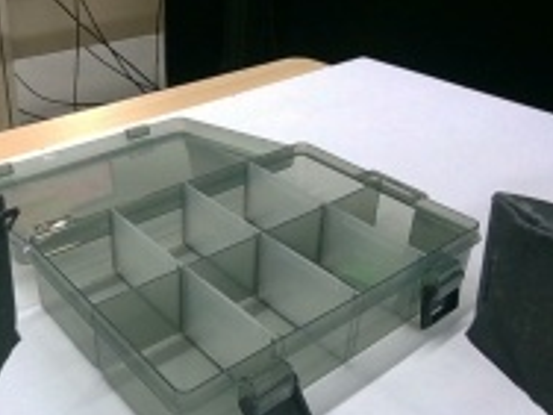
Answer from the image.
nearer the camera, the spot at (227, 328) or the spot at (348, 89) = The spot at (227, 328).
nearer the camera, the spot at (433, 407) or the spot at (207, 248) = The spot at (433, 407).
nearer the camera, the spot at (433, 128) or the spot at (416, 410) = The spot at (416, 410).
the spot at (122, 263) depth from viewpoint = 32.9 cm.
estimated 3D distance, the spot at (433, 407) to the spot at (122, 263) = 16.3 cm.
